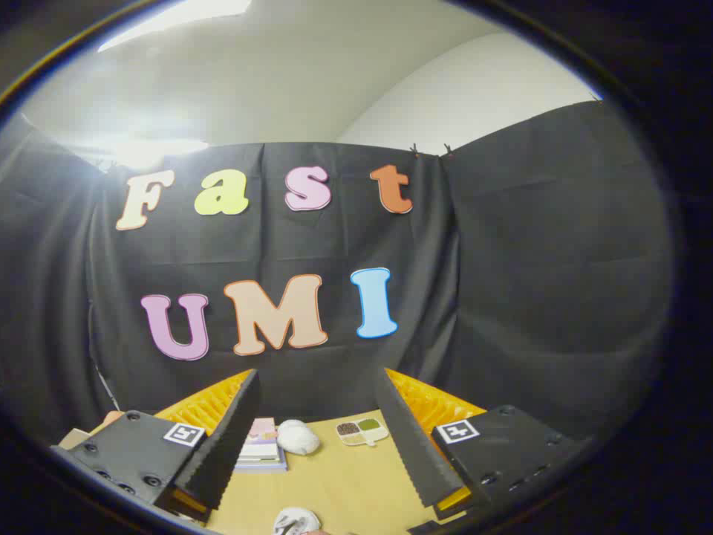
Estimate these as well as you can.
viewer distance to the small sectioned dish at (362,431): 0.656 meters
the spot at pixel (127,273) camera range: 0.700 meters
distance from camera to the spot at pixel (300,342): 0.887 meters
